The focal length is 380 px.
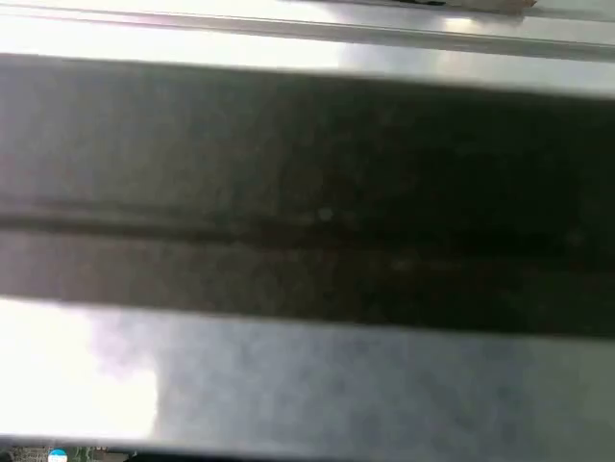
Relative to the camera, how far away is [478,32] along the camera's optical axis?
200 millimetres

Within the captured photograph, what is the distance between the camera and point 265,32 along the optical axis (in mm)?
200

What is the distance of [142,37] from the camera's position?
198 mm

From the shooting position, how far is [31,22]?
19.7cm

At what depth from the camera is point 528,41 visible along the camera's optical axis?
20.0cm

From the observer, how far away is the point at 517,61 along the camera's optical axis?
20.1cm

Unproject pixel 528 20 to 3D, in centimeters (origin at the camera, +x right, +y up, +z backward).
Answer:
(12.0, 11.5, -20.2)

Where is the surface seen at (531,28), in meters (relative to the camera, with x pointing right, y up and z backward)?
(0.121, 0.110, -0.201)

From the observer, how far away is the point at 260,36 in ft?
0.655

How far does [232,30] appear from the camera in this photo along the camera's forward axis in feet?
0.654

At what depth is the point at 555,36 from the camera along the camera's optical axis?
0.201 m
